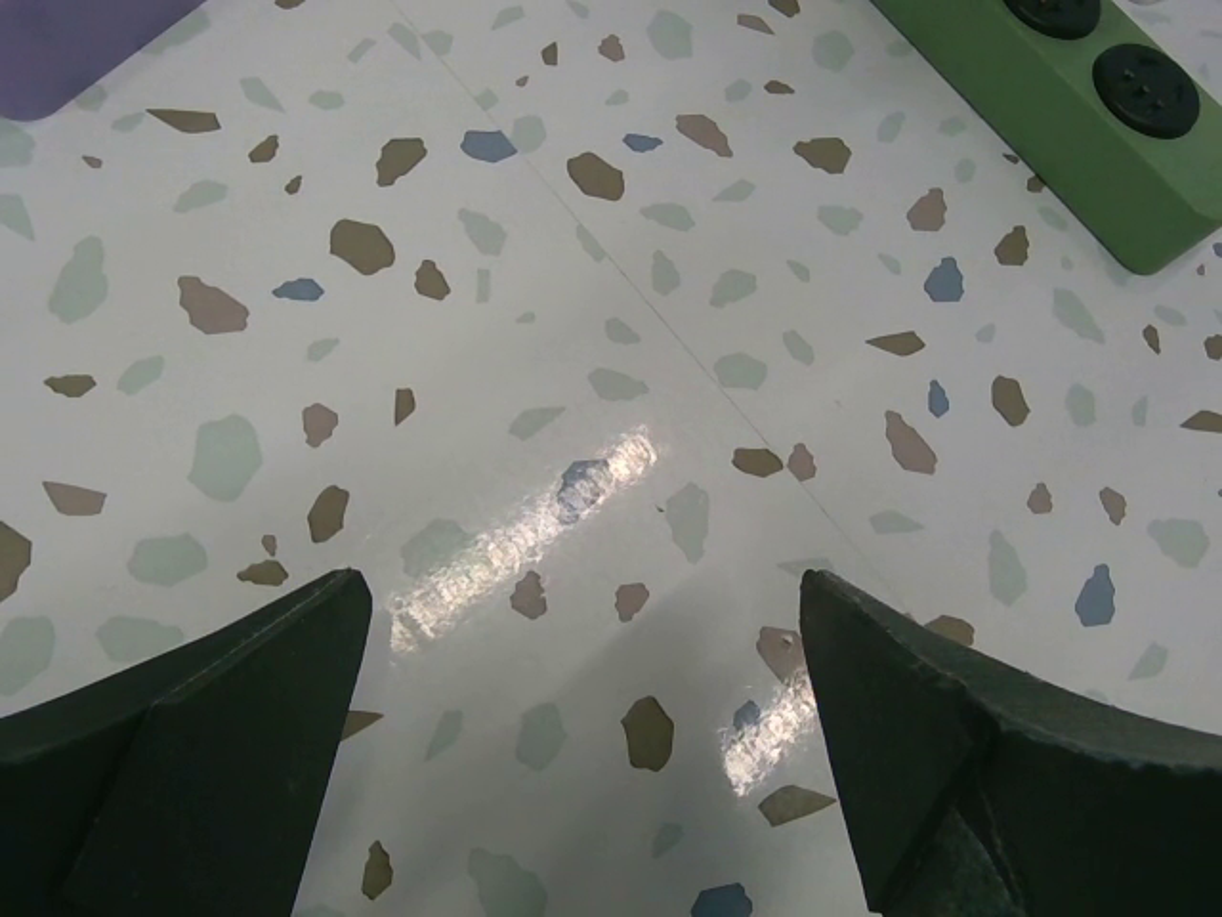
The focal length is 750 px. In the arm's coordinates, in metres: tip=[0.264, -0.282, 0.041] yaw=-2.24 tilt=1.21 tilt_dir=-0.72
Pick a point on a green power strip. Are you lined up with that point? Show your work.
Green power strip: at (1142, 191)
Spot straight below the gripper: (567, 613)
Gap right in the image ~ 0.174 m
Gap up in the image ~ 0.133 m
Image right, in the arm's axes = (cos(yaw), sin(yaw)) = (cos(-2.24), sin(-2.24)) = (-0.620, -0.784)
Image up, in the arm's axes = (-sin(yaw), cos(yaw)) = (0.784, -0.620)
Move = gap right * image right + gap up * image up = 0.174 * (-0.620, -0.784) + 0.133 * (0.784, -0.620) = (-0.004, -0.219) m
Goal = tip + move = (0.264, -0.282) + (-0.004, -0.219) = (0.260, -0.501) m
Length of the move = sqrt((-0.004)**2 + (-0.219)**2) = 0.219 m
Lined up (within 0.02 m)? 0.219 >= 0.02, so no
